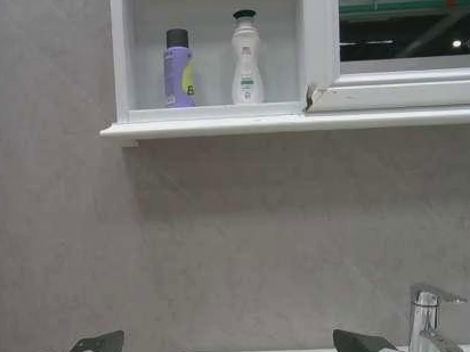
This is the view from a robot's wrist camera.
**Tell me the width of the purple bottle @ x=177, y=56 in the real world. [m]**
~0.041 m.

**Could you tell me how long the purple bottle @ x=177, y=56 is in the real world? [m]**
~0.115 m.

